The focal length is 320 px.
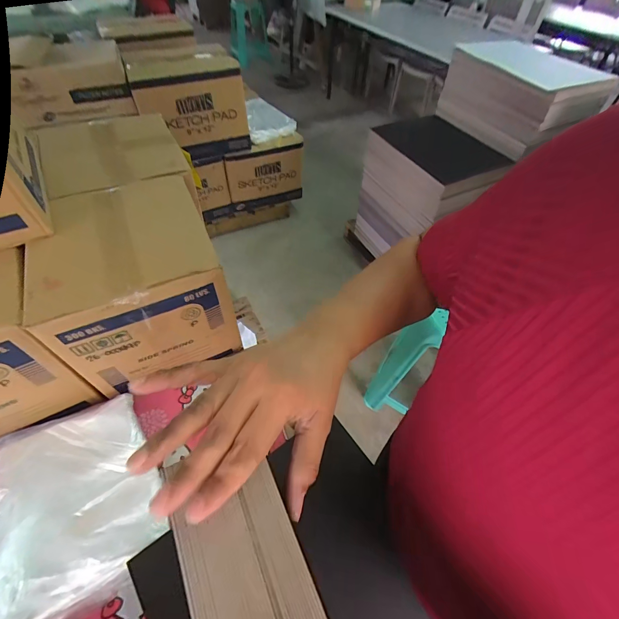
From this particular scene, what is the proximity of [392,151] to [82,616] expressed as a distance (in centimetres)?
160.8

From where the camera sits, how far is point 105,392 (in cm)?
61.5

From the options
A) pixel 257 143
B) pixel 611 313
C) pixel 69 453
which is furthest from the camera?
pixel 257 143

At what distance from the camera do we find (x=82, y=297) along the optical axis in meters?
0.47

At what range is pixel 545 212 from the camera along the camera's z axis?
0.19 m

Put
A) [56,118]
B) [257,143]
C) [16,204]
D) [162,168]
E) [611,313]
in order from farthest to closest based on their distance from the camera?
[257,143], [56,118], [162,168], [16,204], [611,313]

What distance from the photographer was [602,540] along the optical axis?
0.495ft

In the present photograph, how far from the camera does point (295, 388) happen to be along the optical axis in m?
0.21

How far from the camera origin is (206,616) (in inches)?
6.33

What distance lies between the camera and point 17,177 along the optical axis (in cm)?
47.2

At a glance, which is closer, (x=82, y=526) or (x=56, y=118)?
(x=82, y=526)

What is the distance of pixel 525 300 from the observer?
0.19 metres

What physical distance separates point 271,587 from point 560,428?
173 millimetres

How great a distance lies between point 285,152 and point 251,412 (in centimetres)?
179.0

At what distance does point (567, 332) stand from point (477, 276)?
7.2cm

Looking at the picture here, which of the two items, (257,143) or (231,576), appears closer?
(231,576)

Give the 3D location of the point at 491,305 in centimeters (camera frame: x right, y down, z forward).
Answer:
(12.0, -0.3, 21.0)

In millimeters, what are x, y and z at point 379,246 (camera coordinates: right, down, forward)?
(375, -339, 1713)

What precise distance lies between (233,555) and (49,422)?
0.60 m

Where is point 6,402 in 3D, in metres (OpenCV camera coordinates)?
(-0.489, 0.150, 0.516)

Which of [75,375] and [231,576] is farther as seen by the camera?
[75,375]

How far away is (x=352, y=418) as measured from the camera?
1320 millimetres

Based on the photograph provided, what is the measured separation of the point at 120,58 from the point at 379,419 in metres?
1.80
